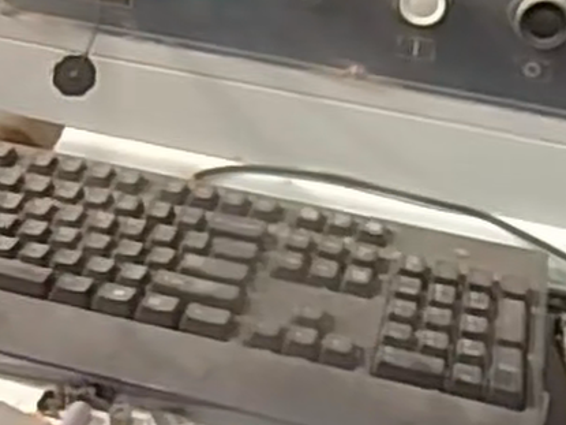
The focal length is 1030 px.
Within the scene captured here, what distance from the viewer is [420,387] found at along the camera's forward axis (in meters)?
0.514

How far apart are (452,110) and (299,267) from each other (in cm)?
12.9

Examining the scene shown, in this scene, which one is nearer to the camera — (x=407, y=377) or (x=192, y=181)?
(x=407, y=377)

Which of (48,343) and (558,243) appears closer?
(48,343)

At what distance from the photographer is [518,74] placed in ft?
1.883

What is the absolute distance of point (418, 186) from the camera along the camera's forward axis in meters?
0.627

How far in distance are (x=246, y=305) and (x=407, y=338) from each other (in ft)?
0.282

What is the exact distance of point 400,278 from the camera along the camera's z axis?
57.0cm

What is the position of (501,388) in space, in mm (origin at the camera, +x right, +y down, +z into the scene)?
(107, 86, 507)

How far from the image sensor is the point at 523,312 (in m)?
0.556

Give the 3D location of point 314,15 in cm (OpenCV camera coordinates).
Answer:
(1.8, -11.0, 57.8)

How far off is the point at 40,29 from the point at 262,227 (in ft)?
0.625

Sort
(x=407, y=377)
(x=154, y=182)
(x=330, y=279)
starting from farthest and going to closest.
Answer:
1. (x=154, y=182)
2. (x=330, y=279)
3. (x=407, y=377)

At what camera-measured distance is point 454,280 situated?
56.8 centimetres

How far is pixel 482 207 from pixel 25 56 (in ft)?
0.986

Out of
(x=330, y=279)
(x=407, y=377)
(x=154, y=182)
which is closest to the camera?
(x=407, y=377)

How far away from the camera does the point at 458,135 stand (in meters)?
0.607

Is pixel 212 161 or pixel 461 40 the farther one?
pixel 212 161

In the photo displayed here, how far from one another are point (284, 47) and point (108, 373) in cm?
21.6

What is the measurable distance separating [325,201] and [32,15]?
0.706ft

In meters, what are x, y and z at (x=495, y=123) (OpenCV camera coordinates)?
(0.123, -0.051, 0.597)

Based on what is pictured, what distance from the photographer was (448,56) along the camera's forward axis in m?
0.582

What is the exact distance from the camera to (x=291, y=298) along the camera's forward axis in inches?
21.86
